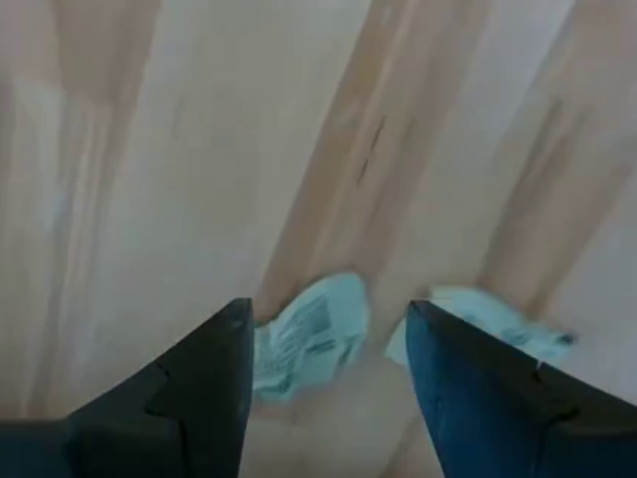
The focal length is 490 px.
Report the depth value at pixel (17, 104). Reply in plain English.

Close to 3.9 in.

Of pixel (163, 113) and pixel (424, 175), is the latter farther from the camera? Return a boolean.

True

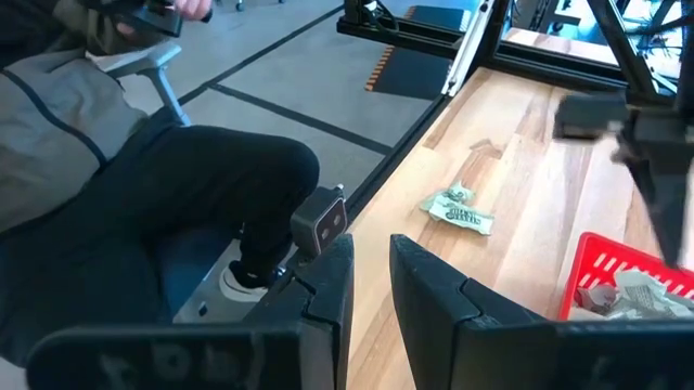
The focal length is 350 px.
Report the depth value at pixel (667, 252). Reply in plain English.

Close to 8.0 in.

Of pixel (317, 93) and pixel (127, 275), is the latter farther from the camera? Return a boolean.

False

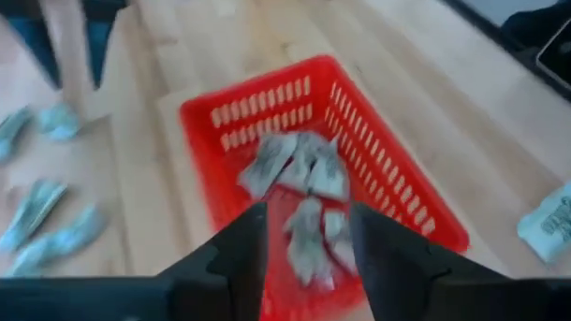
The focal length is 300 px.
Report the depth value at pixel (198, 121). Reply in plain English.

Close to 8.2 in.

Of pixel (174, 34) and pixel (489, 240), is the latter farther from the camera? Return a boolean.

False

